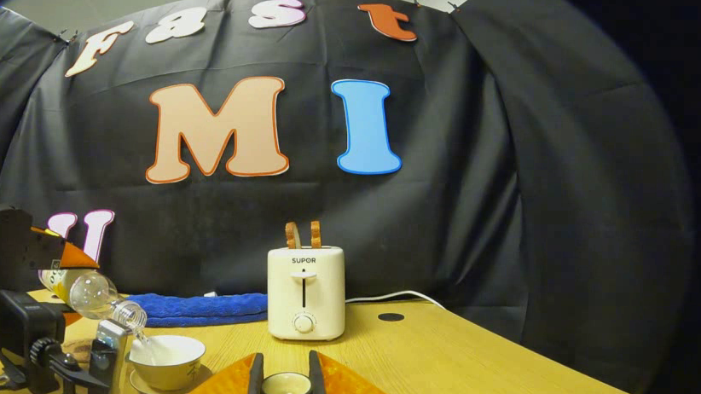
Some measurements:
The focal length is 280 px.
Input: What is the distance between the camera and the white teacup lid seen at (286,389)? Measure in cm. Round it.
Output: 10
Input: what is distance between the wooden table seen at (467,367) and the folded blue cloth seen at (203,308)
Measure in cm. Round it.
Output: 48
Input: I'm trying to figure out if the folded blue cloth seen at (203,308) or the wooden table seen at (467,367) is closer to the camera. Which?
Output: wooden table
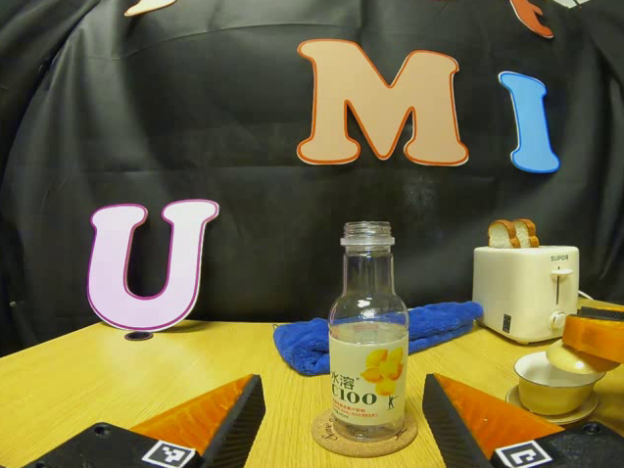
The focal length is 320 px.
Input: What is the distance between the camera and the spot at pixel (443,361)? Measure in cm. Round it.
Output: 35
Input: what is distance between the spot at pixel (420,249) and the spot at pixel (558,171)
Measure in cm. Round it.
Output: 39
Input: I'm trying to figure out if the spot at pixel (558,171) or the spot at pixel (316,403) is closer to the camera. Which?
Output: spot at pixel (316,403)
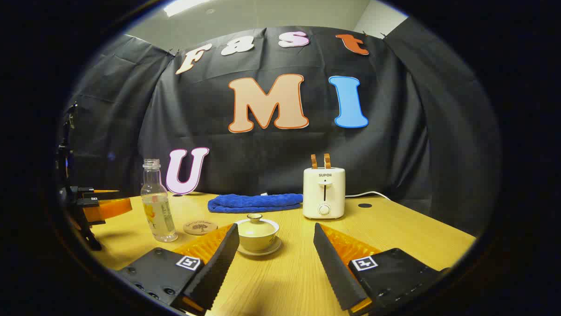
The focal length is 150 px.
Input: What is the distance between the camera and the white toaster seen at (324,193)? Measure in cm. Round it.
Output: 40
Input: what is distance between the folded blue cloth seen at (255,202) and the round coaster seen at (200,228)
Measure in cm. Round it.
Output: 24
Input: I'm trying to figure out if the round coaster seen at (200,228) or the folded blue cloth seen at (255,202) is closer to the camera. Which?
Output: round coaster
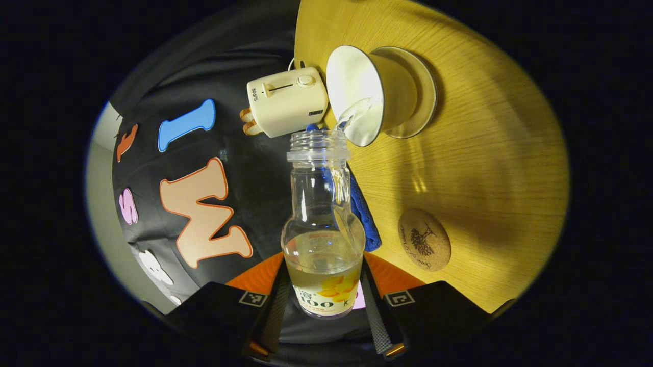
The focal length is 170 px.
Input: What is the distance between the camera and the spot at pixel (305,248)? Measure in cm. Round it.
Output: 9
Input: what is distance between the spot at pixel (243,173) and the spot at pixel (305,248)
Measure in cm. Round it.
Output: 43
Input: I'm trying to figure out if the spot at pixel (243,173) or the spot at pixel (374,296) is closer to the camera. Which?
Output: spot at pixel (374,296)
